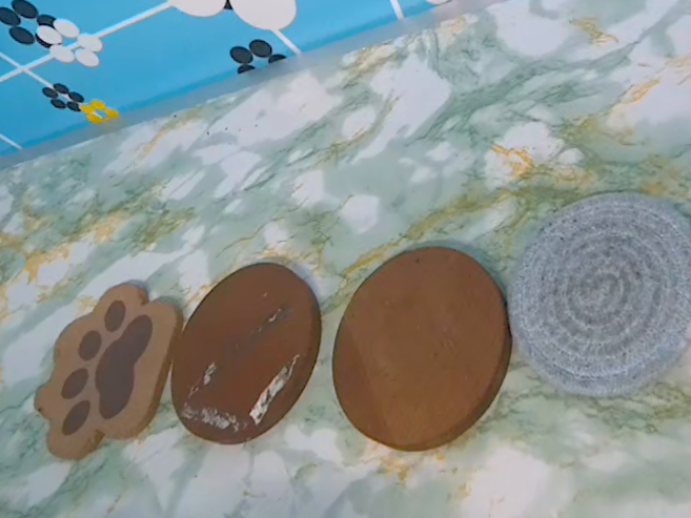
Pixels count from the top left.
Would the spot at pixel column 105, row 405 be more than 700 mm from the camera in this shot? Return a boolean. false
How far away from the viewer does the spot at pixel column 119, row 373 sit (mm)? 531 mm
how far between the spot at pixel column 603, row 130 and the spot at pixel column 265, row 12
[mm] 321 mm
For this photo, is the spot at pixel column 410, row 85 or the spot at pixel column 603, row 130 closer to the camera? the spot at pixel column 603, row 130
